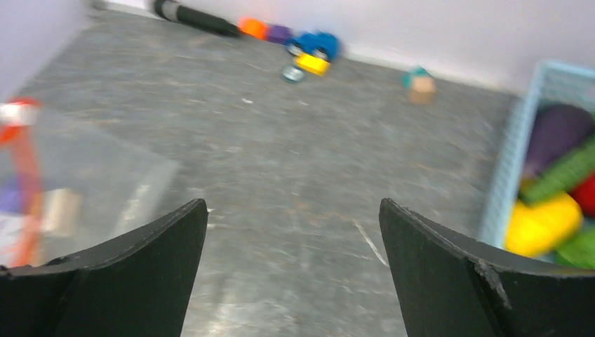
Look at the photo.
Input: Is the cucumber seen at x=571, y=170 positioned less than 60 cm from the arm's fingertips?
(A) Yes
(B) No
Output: A
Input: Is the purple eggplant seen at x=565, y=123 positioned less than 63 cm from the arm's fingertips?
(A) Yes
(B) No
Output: A
